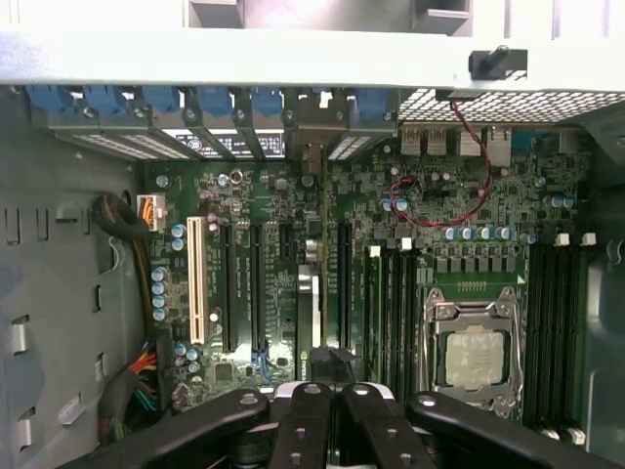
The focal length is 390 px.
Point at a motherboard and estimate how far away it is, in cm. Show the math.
Position in the image: (280, 259)
Endpoints: (153, 268), (529, 275)
Apparent size = √((529 − 153)² + (275 − 268)²) = 376 px
Actual size ≈ 27.4 cm
Depth = focal length × actual size ÷ apparent size = 390 × 27.4 ÷ 376 = 28.4 cm
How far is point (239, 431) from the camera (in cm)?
9.2
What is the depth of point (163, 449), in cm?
7.8
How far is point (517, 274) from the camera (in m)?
0.284
